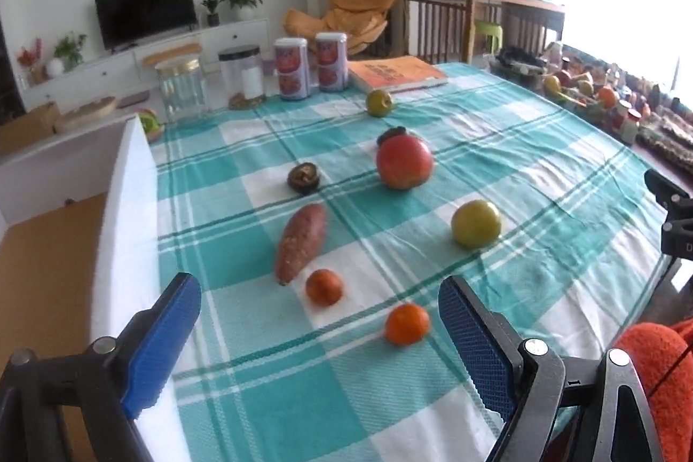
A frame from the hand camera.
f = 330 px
Input: How wide is the sweet potato near x=301, y=242 from the gripper's point of view?
Output: around 4cm
Input: Need depth of the sweet potato near x=301, y=242 from the camera.
Output: around 29cm
